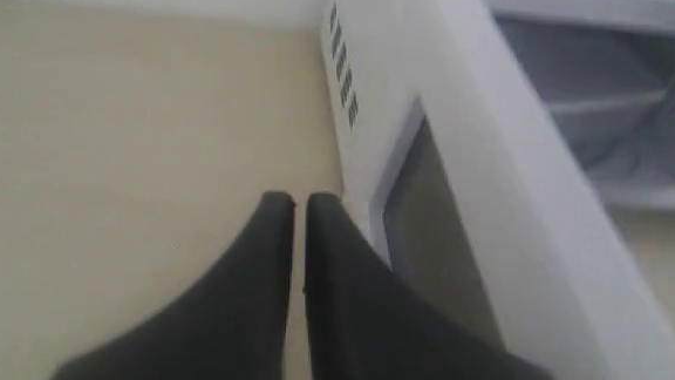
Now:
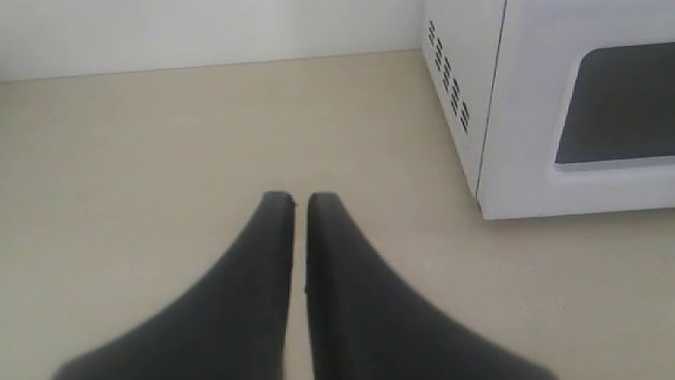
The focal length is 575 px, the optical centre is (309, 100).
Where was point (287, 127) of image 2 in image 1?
[153, 92]
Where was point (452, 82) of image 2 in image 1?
[346, 76]
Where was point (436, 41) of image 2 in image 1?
[336, 28]
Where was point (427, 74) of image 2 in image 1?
[321, 61]
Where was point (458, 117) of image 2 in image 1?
[346, 110]
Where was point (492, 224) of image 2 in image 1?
hidden
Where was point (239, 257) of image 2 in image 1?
on the gripper
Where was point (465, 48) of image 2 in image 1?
[367, 42]
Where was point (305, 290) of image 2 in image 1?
moved
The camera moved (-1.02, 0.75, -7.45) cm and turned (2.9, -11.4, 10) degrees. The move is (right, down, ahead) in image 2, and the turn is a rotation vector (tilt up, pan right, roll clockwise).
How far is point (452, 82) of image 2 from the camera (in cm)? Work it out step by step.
Match in image 1: (346, 76)
Lens distortion: small
With the camera's turn undone = (346, 76) rotated by (-2.9, 11.4, -10) degrees = (461, 88)
Disparity in x = 461 − 452 = 9 px, too small to triangulate
Depth ≈ 60.8 cm
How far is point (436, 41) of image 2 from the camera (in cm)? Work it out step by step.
Match in image 1: (336, 28)
Lens distortion: small
With the camera's turn undone = (336, 28) rotated by (-2.9, 11.4, -10) degrees = (441, 42)
Disparity in x = 441 − 436 = 5 px, too small to triangulate
Depth ≈ 66.9 cm
